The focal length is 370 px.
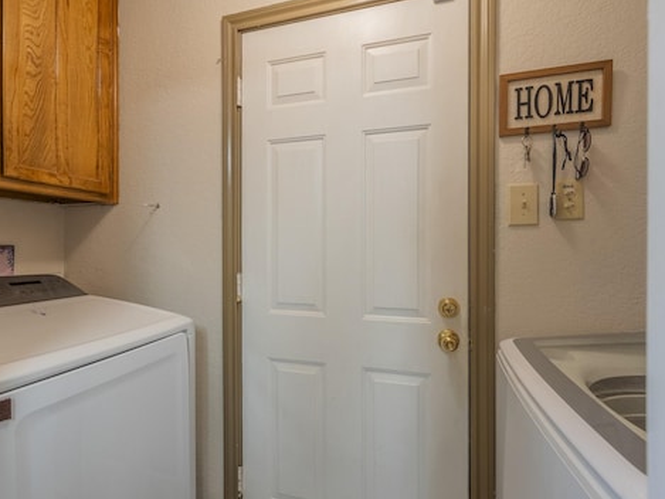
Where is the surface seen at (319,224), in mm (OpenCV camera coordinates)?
(-50, -91, 1345)

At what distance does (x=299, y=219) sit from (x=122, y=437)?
0.85m

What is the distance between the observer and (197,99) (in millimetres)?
1470

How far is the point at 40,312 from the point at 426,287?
126 cm

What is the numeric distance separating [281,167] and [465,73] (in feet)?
2.28

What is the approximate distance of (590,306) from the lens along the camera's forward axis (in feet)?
3.66

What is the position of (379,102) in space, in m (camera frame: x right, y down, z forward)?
(0.16, -0.51, 1.27)

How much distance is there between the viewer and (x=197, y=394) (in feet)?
4.82

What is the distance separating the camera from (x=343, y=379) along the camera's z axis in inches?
52.0

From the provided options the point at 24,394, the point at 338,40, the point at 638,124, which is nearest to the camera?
the point at 24,394

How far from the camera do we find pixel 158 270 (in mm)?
1536

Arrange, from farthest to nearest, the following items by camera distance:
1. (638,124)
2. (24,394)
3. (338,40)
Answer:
(338,40), (638,124), (24,394)

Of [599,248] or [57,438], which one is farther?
[599,248]

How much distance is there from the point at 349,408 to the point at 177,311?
79cm

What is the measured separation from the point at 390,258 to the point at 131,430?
3.03ft

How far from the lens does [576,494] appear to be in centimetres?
48

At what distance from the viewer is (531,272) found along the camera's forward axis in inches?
45.4

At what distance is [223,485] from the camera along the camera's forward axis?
1.44 meters

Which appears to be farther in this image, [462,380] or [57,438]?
[462,380]

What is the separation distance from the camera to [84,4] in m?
1.40

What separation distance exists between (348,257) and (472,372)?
0.54m

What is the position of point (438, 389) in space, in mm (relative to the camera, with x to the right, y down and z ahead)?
(344, 456, 1225)
